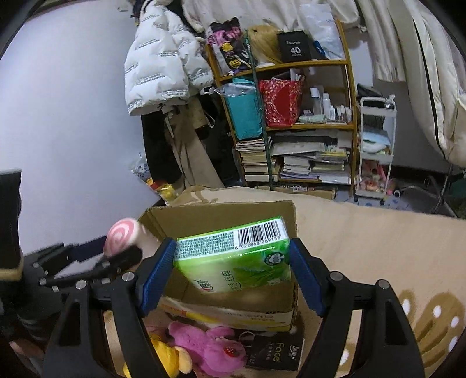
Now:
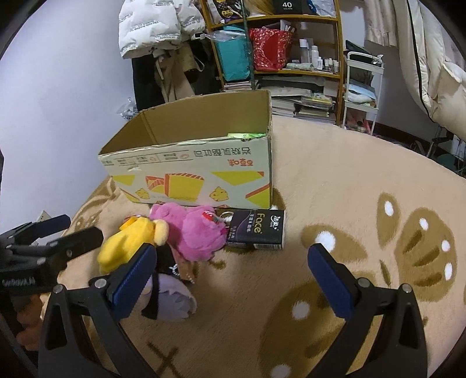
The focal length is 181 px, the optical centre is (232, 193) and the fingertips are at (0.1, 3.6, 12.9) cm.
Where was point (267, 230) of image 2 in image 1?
[285, 360]
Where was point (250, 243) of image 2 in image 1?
[269, 367]
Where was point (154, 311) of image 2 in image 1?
out of view
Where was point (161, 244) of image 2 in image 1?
[186, 373]
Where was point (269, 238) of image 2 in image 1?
[286, 367]
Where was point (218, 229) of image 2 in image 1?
[238, 360]
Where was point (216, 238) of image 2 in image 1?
[237, 366]
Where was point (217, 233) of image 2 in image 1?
[238, 363]
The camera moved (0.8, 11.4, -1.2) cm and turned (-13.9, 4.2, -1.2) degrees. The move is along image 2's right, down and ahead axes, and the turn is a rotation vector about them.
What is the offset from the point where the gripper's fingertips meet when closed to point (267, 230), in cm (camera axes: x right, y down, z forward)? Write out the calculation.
In image 1: (285, 360)
Lens distortion: too large to triangulate
Estimated depth ≈ 19.0 cm
Right of the camera ≈ 3.8 cm
Down from the camera ≈ 4.1 cm
Offset = (right, down, depth) − fingertips = (3.8, 4.1, 19.0) − (0.1, 3.6, 12.9) = (3.7, 0.5, 6.1) cm
Between the fingers? no
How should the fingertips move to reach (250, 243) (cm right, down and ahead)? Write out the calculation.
In image 1: (269, 367)
Lens distortion: too large to triangulate
Estimated depth ≈ 19.1 cm
Right of the camera ≈ 2.0 cm
Down from the camera ≈ 5.5 cm
Offset = (right, down, depth) − fingertips = (2.0, 5.5, 19.1) − (0.1, 3.6, 12.9) = (1.9, 1.9, 6.2) cm
Between the fingers? no
